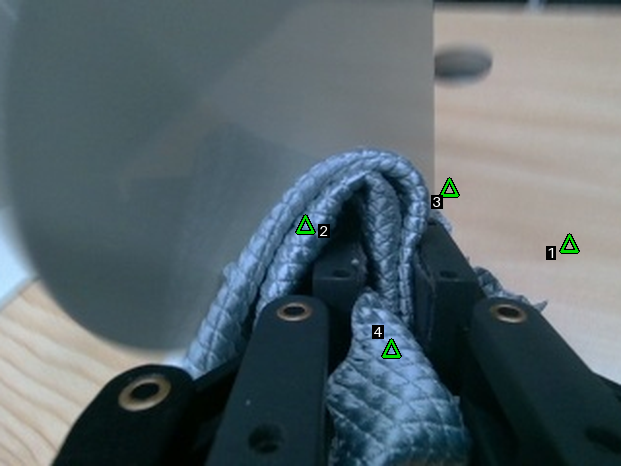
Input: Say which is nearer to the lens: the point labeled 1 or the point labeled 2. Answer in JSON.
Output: {"result": "point labeled 2"}
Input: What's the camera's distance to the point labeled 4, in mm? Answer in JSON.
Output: {"result_mm": 73}
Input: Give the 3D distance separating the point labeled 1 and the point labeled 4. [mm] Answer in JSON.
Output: {"result_mm": 160}
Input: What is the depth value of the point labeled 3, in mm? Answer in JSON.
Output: {"result_mm": 229}
